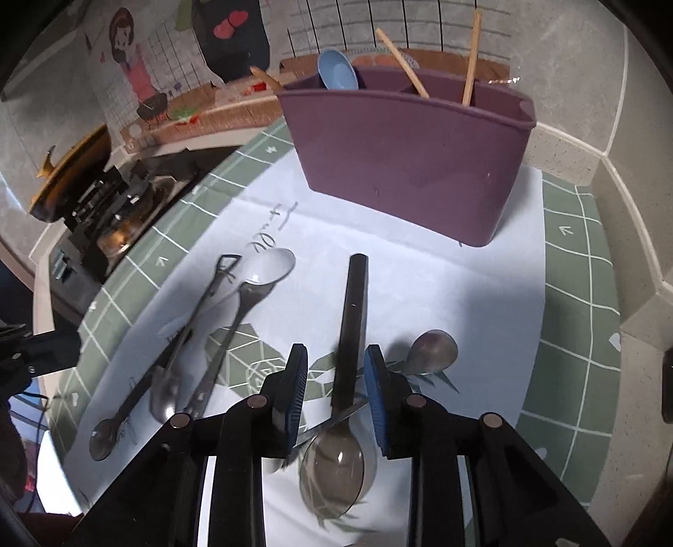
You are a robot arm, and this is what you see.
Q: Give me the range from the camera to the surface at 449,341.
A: 143 millimetres.
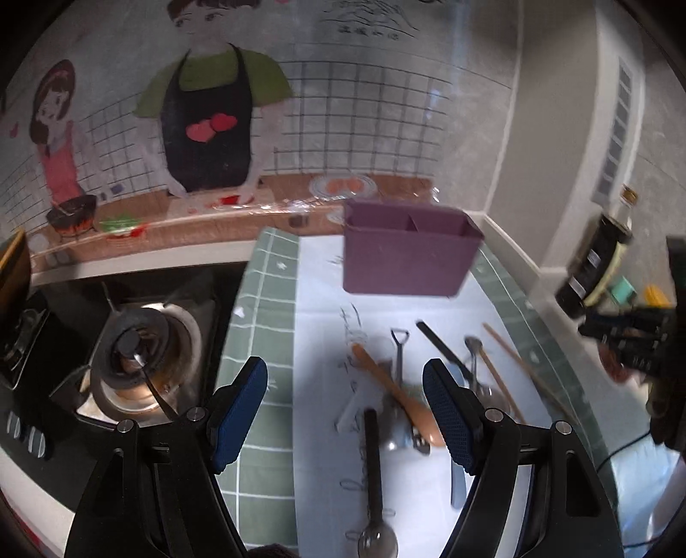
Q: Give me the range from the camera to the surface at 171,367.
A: 242 millimetres.
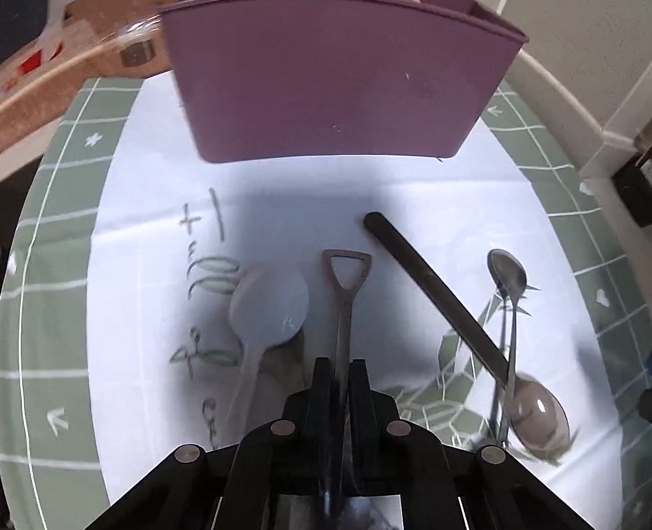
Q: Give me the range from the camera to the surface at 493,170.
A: 198 millimetres.
